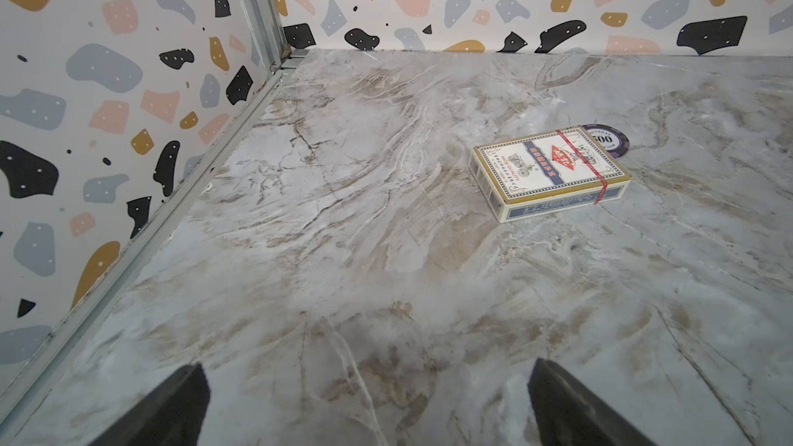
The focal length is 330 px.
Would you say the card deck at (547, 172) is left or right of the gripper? Right
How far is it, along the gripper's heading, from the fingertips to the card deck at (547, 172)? 15.1 centimetres
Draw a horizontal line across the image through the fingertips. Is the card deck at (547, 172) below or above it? Above
